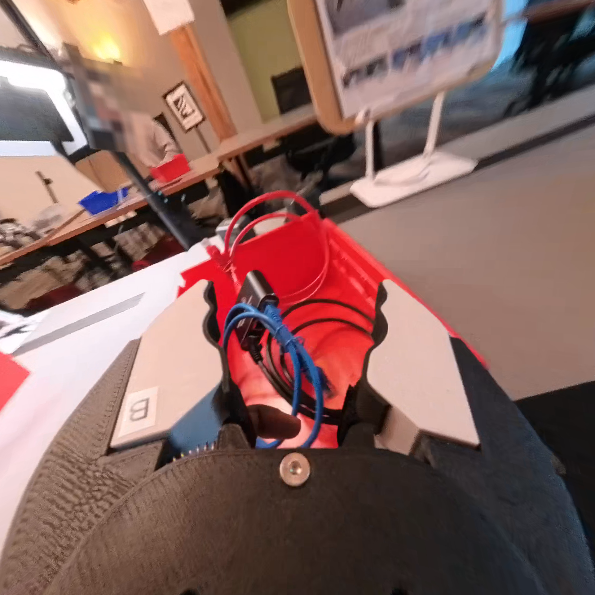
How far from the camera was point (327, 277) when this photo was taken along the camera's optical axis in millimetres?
391

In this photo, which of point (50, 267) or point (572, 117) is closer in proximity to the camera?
point (572, 117)

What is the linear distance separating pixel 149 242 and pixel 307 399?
2.993m

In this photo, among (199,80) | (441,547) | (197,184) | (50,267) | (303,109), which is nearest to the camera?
(441,547)

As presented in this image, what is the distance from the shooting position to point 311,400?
0.216 metres

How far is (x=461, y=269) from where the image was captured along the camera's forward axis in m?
0.327

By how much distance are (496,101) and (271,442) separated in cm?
421.3

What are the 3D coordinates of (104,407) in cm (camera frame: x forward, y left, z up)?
(6.5, 5.0, -2.9)

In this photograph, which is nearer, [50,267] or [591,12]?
[591,12]

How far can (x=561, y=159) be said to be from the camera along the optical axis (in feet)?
1.433

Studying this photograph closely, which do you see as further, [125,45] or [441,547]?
[125,45]

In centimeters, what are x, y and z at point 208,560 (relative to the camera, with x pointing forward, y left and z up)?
(3.9, 1.4, -4.1)

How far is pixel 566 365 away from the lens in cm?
21.4

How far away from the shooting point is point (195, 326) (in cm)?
9.2

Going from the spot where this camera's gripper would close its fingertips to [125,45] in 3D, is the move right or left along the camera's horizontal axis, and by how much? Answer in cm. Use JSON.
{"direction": "left", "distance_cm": 292.4}

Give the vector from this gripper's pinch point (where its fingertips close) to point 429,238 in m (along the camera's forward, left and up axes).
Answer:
(0.249, -0.209, 0.083)

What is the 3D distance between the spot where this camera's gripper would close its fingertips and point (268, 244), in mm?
226

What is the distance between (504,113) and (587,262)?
3391 mm

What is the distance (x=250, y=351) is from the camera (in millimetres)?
254

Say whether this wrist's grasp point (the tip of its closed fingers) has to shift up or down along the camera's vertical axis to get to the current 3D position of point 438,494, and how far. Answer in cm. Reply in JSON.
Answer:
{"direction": "down", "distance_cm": 4.6}

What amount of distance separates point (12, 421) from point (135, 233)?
291.5cm

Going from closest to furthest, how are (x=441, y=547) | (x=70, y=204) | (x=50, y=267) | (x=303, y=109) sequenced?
(x=441, y=547) → (x=303, y=109) → (x=70, y=204) → (x=50, y=267)

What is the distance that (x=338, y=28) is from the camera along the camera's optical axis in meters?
0.399

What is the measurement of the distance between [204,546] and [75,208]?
2.992 metres

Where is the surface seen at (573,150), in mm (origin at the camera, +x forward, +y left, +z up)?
(444, -491, 262)

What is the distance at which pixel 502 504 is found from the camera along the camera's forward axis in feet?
0.156

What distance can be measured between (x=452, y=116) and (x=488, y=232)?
12.127 feet
